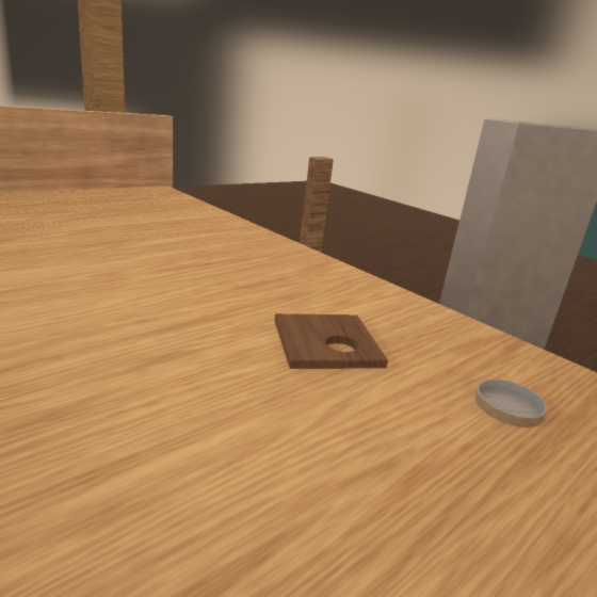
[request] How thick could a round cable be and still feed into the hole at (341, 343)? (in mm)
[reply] 29 mm
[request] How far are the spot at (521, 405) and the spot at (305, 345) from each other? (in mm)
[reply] 180 mm
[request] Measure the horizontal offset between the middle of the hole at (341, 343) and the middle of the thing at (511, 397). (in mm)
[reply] 144 mm
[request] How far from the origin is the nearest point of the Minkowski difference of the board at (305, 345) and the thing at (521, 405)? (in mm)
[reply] 74 mm
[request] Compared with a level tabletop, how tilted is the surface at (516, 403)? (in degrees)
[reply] 0°
